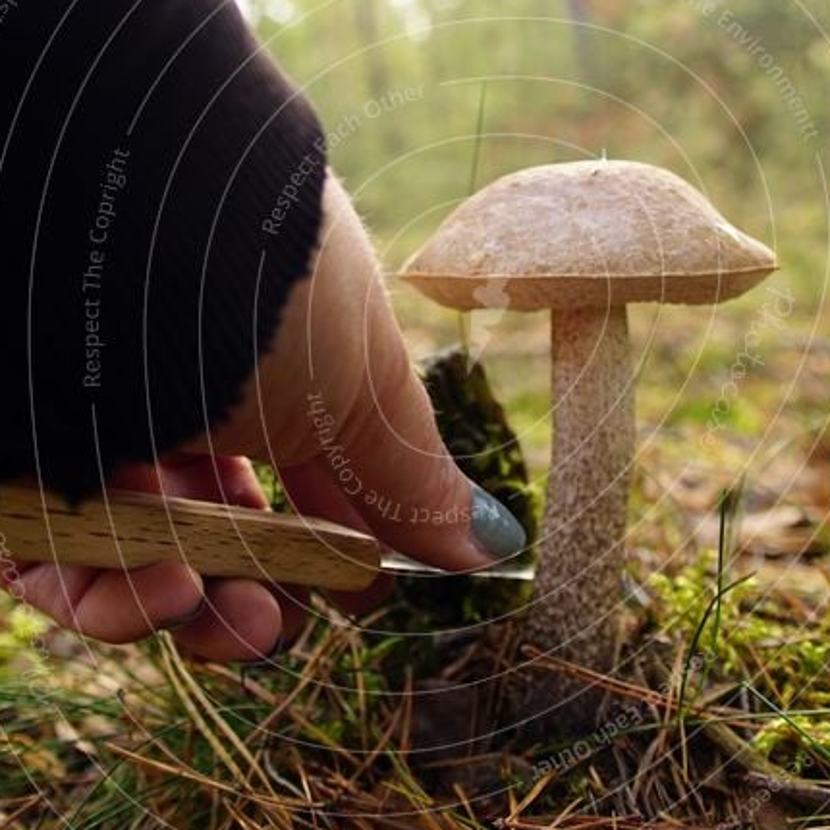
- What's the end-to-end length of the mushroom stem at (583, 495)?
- 4.1 in
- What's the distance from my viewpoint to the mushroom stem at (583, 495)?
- 13.8 in
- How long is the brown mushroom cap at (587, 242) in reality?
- 3.2 in
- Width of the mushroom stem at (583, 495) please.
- 0.8 in
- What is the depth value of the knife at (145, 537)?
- 12.2 in
